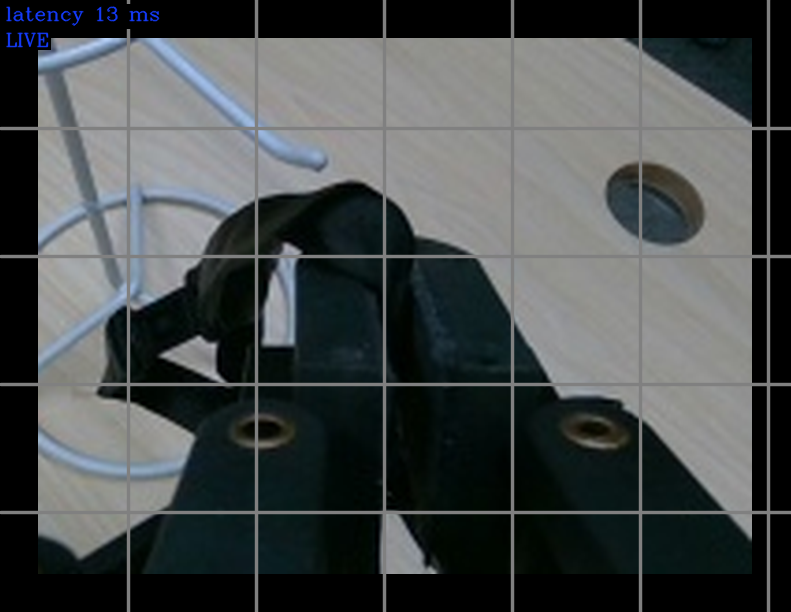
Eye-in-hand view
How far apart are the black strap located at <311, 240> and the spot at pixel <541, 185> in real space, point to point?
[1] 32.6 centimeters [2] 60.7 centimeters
1
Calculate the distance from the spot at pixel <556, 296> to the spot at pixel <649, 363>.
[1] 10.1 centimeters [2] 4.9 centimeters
2
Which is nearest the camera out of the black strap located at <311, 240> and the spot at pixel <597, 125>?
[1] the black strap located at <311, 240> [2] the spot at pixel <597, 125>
1
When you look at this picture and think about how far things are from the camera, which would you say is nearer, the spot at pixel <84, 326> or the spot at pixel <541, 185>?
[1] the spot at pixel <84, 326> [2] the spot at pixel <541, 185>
1
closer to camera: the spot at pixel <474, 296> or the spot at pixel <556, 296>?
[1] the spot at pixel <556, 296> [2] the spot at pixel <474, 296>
2
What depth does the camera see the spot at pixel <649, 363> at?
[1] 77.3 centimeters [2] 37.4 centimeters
2
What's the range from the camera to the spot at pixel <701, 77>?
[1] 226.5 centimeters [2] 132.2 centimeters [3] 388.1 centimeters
2
